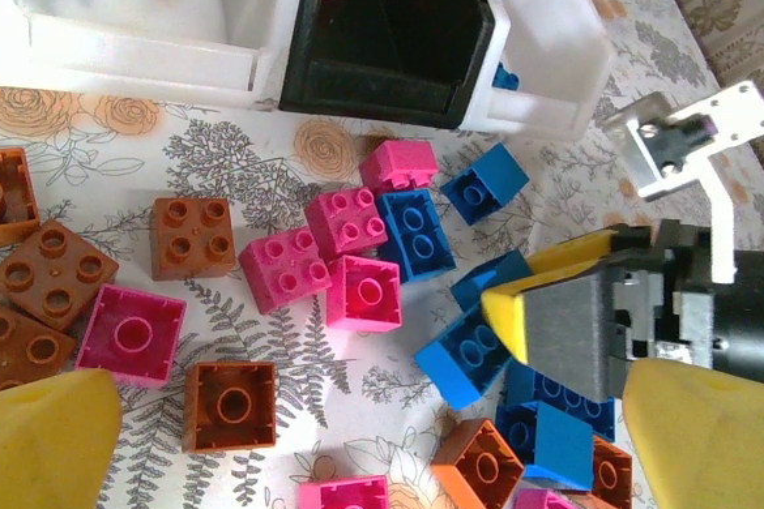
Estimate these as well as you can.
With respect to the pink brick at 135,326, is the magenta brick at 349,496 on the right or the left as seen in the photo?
right
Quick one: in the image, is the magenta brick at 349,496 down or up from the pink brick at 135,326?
down
